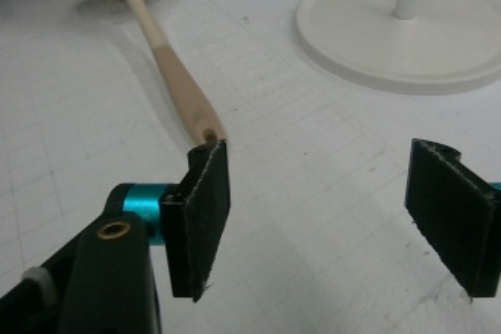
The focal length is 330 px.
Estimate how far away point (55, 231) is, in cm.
19.1
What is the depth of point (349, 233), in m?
0.184
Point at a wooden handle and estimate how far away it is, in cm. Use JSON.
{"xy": [195, 110], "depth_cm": 23.3}
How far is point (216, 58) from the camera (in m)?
0.300
